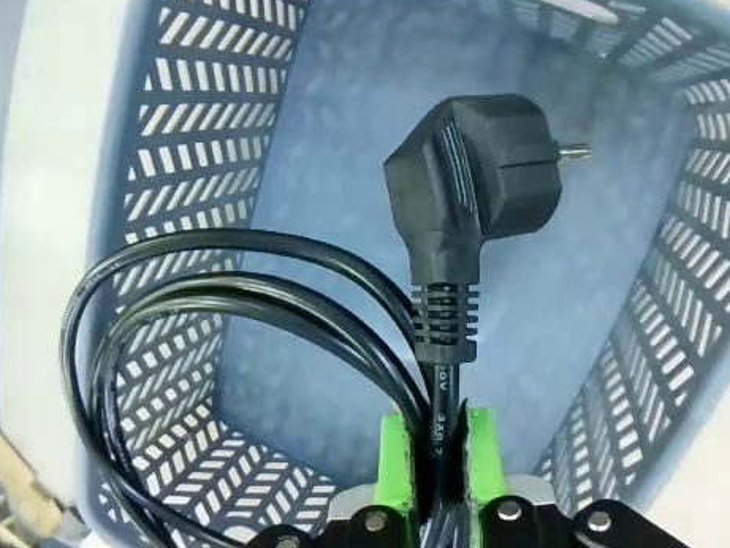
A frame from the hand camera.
**Question:** Is it point (x=190, y=407) or the basket at (x=203, y=110) that's farther from the camera?
**Answer:** point (x=190, y=407)

**Question:** Need depth of point (x=53, y=536) from the camera.
**Answer:** 201.5 cm

**Question:** which of point (x=567, y=208) and point (x=0, y=165) does the camera see from farther away
**Answer:** point (x=0, y=165)

**Question:** From the camera's point of view, which is nearer: point (x=141, y=371) or point (x=233, y=284)?
**Answer:** point (x=233, y=284)

**Question:** Camera-to-point (x=642, y=195) range?
**Answer:** 25.4 cm

